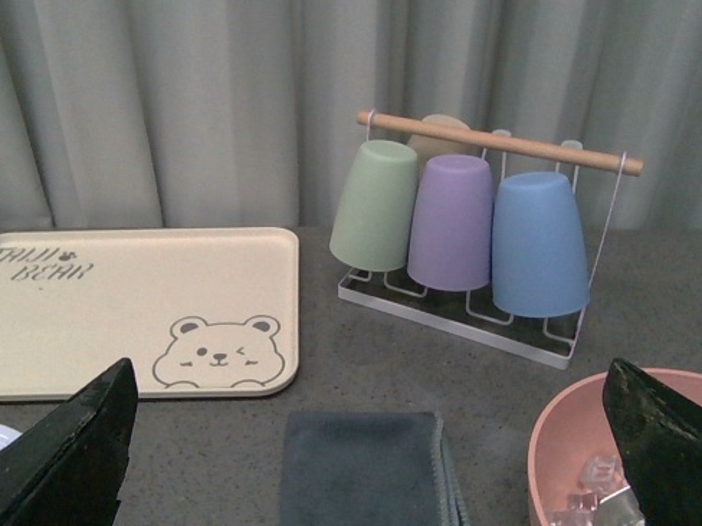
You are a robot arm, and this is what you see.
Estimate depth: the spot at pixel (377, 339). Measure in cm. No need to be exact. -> 55 cm
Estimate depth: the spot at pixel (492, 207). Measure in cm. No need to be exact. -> 50 cm
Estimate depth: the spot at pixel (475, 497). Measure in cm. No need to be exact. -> 41 cm
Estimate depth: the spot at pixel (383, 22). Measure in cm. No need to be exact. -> 61 cm
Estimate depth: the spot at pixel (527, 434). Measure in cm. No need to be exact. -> 46 cm
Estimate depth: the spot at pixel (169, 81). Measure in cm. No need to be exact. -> 62 cm
